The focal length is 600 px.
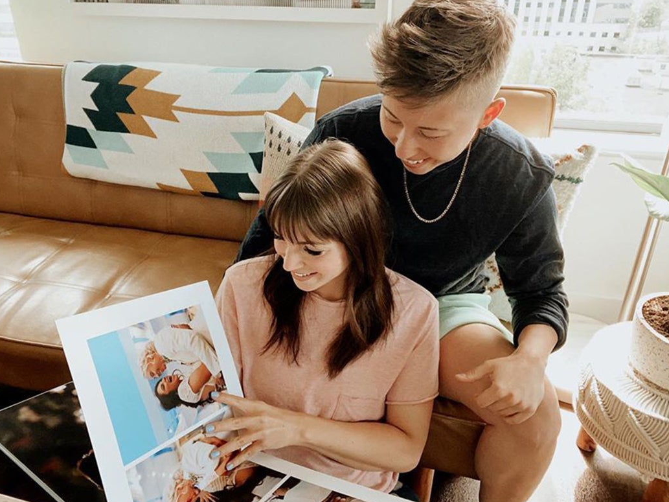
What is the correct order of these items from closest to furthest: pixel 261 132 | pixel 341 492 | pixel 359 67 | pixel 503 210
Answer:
pixel 341 492, pixel 503 210, pixel 261 132, pixel 359 67

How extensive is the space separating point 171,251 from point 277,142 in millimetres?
469

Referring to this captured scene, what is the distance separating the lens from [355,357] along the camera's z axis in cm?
97

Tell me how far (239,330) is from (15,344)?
2.23 ft

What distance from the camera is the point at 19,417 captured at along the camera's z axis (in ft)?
2.88

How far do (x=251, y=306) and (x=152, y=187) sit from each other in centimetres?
91

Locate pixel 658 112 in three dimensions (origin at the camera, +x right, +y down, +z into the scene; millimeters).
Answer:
(1048, -448, 1981)

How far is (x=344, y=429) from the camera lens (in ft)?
3.01

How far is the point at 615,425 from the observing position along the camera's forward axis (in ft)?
4.26

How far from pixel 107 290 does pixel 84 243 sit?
0.97 ft

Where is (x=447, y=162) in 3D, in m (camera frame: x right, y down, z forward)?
(0.21, -0.16, 1.10)

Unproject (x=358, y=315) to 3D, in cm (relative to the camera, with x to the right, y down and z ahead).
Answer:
(4, 10, 95)

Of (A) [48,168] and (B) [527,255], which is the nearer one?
(B) [527,255]

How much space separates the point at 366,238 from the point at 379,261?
58 mm

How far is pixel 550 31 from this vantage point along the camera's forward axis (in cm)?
194

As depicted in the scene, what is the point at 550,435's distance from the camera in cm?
105

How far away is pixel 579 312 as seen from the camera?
6.93 ft

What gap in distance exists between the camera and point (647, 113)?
1989 mm

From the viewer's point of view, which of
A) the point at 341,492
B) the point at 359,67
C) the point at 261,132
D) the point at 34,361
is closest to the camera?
the point at 341,492

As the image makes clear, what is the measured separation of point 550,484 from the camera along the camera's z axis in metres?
1.51

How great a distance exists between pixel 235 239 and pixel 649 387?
112 centimetres

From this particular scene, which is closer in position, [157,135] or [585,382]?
[585,382]

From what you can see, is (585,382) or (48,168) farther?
(48,168)
